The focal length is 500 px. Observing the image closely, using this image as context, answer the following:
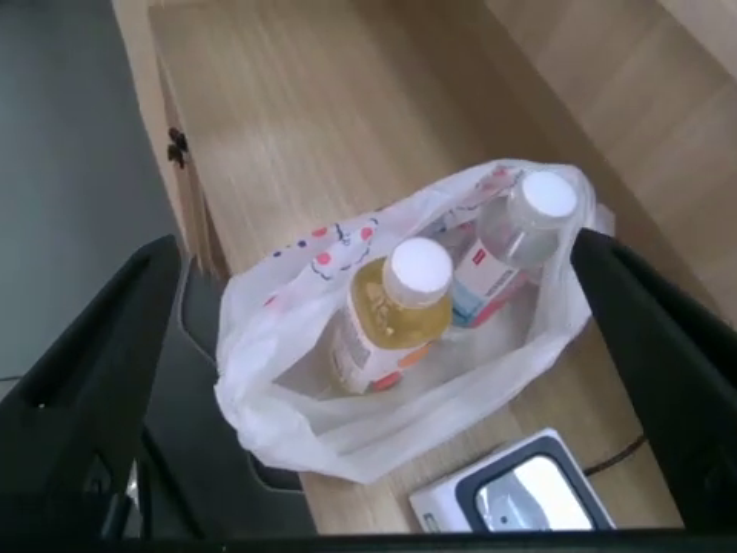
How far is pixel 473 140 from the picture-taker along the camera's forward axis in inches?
23.49

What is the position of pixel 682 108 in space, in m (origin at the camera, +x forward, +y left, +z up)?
(0.538, -0.326, 0.176)

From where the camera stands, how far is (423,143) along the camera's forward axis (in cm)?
58.0

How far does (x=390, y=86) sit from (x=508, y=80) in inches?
6.32

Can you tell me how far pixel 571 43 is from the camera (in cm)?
62.8

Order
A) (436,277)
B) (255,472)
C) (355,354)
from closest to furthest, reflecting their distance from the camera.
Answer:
(436,277) → (355,354) → (255,472)

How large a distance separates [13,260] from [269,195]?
0.96m

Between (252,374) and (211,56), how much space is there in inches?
17.20

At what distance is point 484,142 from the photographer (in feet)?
1.96

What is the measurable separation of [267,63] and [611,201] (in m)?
0.44

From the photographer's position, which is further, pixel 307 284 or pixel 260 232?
pixel 260 232

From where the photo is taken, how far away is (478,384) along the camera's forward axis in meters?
0.39

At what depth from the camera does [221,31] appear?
1.996 ft

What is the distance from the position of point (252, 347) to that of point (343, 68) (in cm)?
42.2

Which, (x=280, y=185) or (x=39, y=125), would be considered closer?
(x=280, y=185)

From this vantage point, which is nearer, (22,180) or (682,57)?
(682,57)

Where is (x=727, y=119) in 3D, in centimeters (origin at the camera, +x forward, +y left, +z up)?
(50.4, -34.7, 15.3)

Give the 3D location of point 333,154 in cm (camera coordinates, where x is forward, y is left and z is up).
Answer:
(55.1, 3.9, 13.5)

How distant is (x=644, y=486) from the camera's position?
44.0cm

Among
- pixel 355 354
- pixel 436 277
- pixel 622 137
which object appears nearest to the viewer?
pixel 436 277

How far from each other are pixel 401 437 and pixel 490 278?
5.08 inches

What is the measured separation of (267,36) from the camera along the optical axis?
24.34 inches

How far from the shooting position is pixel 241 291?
1.352ft
